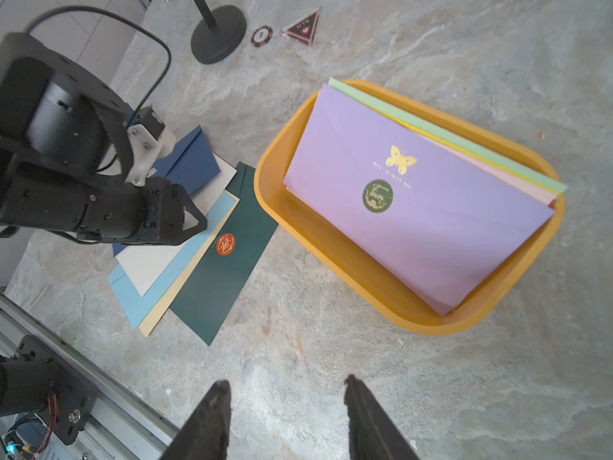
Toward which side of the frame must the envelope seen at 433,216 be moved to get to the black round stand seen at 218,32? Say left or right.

left

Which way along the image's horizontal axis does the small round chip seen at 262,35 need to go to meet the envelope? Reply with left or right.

right

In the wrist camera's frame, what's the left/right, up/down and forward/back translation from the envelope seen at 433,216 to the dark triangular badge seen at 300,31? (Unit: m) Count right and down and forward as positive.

[-0.101, -0.311, 0.213]

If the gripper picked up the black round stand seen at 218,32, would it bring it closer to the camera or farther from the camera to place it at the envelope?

closer

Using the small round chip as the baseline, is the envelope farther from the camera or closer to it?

closer

